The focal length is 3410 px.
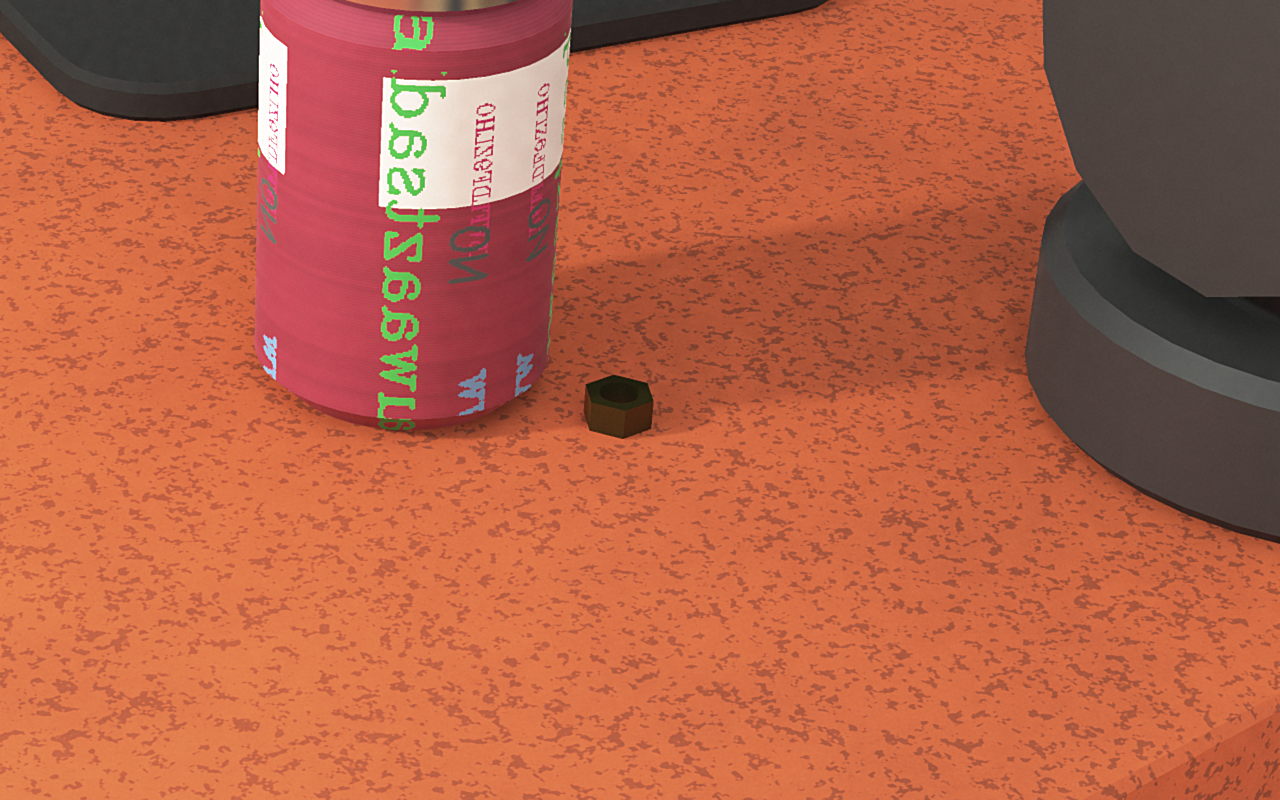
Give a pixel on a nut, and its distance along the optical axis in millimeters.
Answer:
[618, 406], 686 millimeters

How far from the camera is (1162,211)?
67.0cm

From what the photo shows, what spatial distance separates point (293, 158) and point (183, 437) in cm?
6.2

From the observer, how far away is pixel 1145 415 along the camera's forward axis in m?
0.67

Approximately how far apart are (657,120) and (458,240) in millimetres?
170

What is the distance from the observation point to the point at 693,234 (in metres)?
0.77

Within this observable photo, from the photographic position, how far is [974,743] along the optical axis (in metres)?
0.60

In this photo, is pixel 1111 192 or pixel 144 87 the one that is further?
pixel 144 87

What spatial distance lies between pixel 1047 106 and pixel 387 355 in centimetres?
23.9

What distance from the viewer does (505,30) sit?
2.113ft

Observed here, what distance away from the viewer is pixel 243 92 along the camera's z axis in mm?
804

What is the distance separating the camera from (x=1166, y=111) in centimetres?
66.2

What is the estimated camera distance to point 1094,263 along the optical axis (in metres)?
0.69

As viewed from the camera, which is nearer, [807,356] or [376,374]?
[376,374]

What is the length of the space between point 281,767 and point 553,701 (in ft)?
0.17

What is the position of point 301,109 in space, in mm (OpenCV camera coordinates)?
(-65, -56, 652)

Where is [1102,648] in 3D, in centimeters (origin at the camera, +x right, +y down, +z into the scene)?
(8.6, 4.6, 63.5)

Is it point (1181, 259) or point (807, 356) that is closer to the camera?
point (1181, 259)
